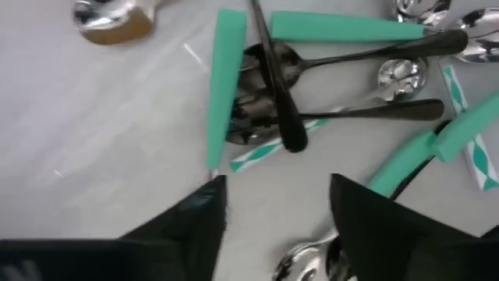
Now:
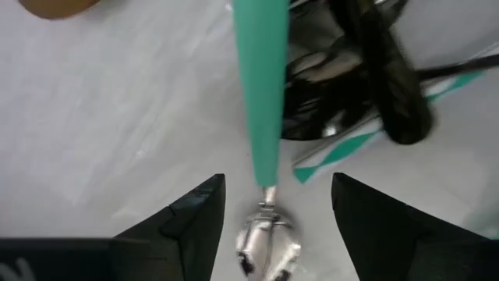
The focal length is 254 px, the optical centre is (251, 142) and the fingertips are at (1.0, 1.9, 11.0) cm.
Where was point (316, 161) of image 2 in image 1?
[244, 158]
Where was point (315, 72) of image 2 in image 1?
[248, 105]
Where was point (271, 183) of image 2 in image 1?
[215, 167]
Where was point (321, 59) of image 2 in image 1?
[252, 99]
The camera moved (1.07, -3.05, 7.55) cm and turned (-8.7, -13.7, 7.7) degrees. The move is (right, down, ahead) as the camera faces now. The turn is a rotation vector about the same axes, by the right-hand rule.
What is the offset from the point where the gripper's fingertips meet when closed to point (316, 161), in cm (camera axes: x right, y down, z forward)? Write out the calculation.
Same point in image 1: (244, 158)
Lens distortion: small
Corrected for the turn = (244, 158) rotated by (8.7, 13.7, -7.7) degrees = (305, 116)
Parallax in y = 116 - 161 = -45 px
Pixels from centre = 116 - 142 = -26 px
Depth = (focal length * move down - pixels from centre * move ahead) / parallax = (254 * (-3.05) - (-26) * 7.55) / (-45) = (-774.7 - (-196.3)) / (-45) = -578.4 / (-45) = 12.9 cm
Right of the camera = (x - centre x) * depth / focal length = (316 - 251) * 12.9 / 254 = 3.3 cm
Down from the camera = (y - centre y) * depth / focal length = (161 - 142) * 12.9 / 254 = 1.0 cm
Offset = (right, down, depth) - fingertips = (3.3, 1.0, 12.9) - (1.0, 1.9, 11.0) = (2.3, -0.9, 1.9) cm
Would closing now pinch that exact spot? no
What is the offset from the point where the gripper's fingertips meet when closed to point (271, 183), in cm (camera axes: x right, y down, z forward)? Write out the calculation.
Same point in image 1: (215, 167)
Lens distortion: small
Corrected for the turn = (215, 167) rotated by (8.7, 13.7, -7.7) degrees = (277, 129)
Parallax in y = 129 - 183 = -54 px
Pixels from centre = 129 - 142 = -13 px
Depth = (focal length * move down - pixels from centre * move ahead) / parallax = (254 * (-3.05) - (-13) * 7.55) / (-54) = (-774.7 - (-98.15)) / (-54) = -676.55 / (-54) = 12.5 cm
Right of the camera = (x - centre x) * depth / focal length = (271 - 251) * 12.5 / 254 = 1.0 cm
Down from the camera = (y - centre y) * depth / focal length = (183 - 142) * 12.5 / 254 = 2.0 cm
Offset = (right, down, depth) - fingertips = (1.0, 2.0, 12.5) - (1.0, 1.9, 11.0) = (0.0, 0.1, 1.5) cm
Would closing now pinch that exact spot? maybe
